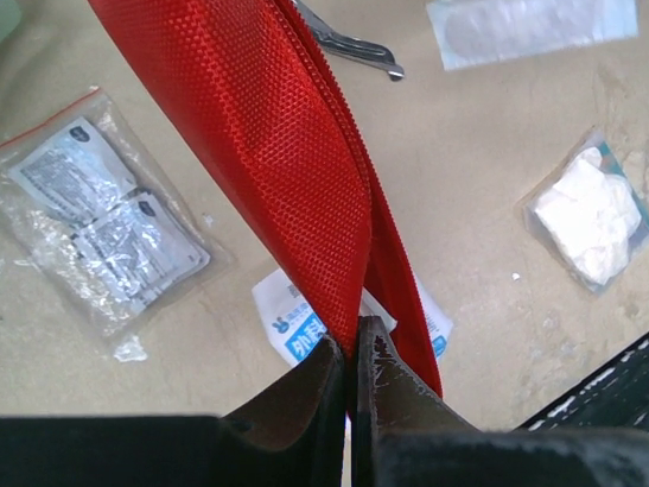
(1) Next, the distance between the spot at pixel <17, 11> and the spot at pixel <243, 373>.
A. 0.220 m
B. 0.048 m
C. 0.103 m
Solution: A.
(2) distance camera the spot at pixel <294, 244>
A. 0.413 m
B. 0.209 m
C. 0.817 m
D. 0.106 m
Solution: D.
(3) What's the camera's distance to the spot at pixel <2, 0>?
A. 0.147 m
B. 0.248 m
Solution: B.
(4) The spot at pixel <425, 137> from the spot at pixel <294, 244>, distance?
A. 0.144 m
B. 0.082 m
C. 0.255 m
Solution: C.
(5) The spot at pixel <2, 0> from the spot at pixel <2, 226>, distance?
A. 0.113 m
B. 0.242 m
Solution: A.
